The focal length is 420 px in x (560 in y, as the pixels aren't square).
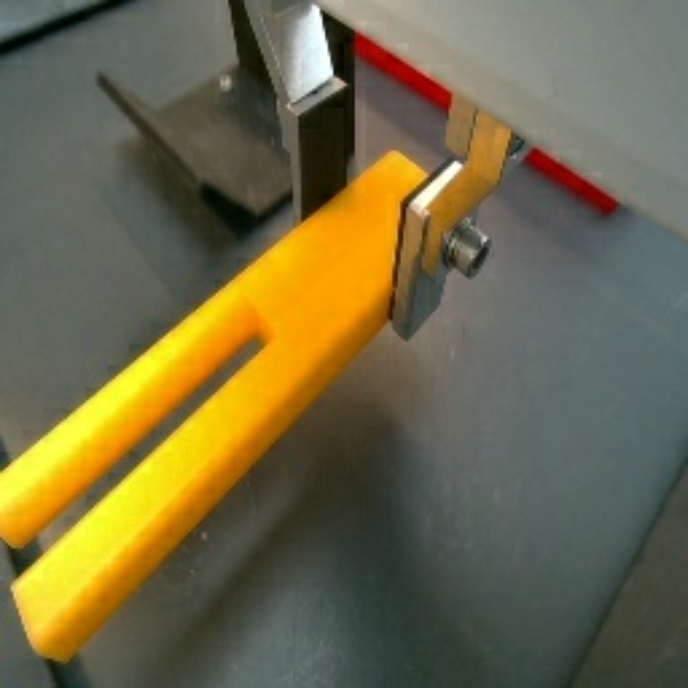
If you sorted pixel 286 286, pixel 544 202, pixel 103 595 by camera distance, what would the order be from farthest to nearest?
pixel 544 202 → pixel 286 286 → pixel 103 595

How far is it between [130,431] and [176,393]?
0.046ft

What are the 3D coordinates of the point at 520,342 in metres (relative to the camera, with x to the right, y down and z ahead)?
(0.086, -0.002, 0.195)

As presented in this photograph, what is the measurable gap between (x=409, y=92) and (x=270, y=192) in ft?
0.424

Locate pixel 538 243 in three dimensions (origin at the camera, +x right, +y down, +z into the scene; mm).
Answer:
(109, -42, 225)

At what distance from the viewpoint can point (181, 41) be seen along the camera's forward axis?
1.165 feet

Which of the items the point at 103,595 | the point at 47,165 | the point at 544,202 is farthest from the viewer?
the point at 47,165

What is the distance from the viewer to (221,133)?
274 mm

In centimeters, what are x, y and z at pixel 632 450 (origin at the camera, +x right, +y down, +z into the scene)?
(12.0, 3.1, 16.8)

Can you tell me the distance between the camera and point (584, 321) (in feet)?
0.656

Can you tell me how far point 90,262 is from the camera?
0.760 feet

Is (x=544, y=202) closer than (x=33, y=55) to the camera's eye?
Yes

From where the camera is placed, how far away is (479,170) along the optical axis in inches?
4.13

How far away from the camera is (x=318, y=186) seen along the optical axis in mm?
145

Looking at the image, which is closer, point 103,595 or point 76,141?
point 103,595

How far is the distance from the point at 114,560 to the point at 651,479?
7.32 inches

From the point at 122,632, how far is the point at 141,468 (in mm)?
70

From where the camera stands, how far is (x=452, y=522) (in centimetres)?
15.8

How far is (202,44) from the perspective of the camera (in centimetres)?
35.2

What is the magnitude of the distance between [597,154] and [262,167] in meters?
0.223

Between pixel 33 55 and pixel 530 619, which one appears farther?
pixel 33 55

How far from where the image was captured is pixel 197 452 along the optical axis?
0.346ft

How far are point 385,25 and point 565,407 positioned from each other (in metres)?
0.151
